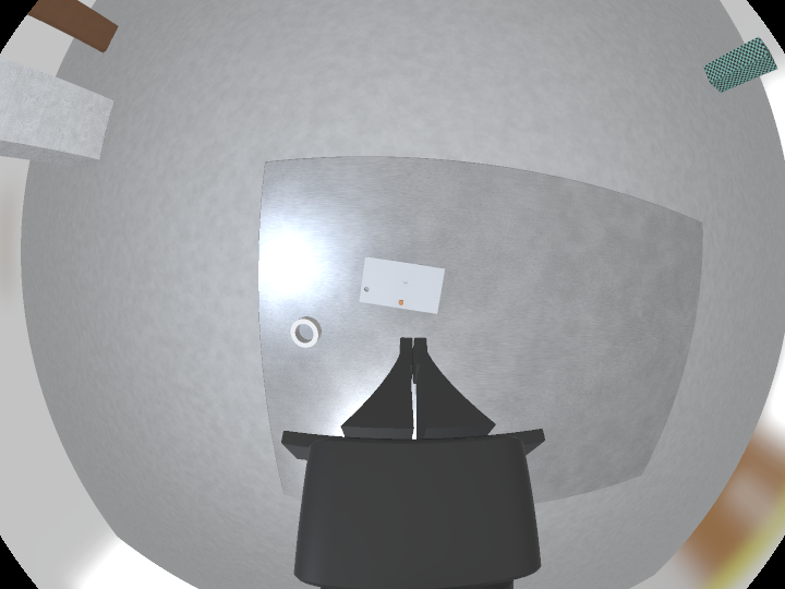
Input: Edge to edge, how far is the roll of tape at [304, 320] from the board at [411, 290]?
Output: Around 7.9 cm
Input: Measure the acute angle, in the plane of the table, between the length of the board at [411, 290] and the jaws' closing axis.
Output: Around 8°
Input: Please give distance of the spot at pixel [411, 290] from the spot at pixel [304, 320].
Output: Around 17.5 cm
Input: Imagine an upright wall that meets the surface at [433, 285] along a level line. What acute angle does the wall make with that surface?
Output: Around 90°
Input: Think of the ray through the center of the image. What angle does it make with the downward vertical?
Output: Around 8°
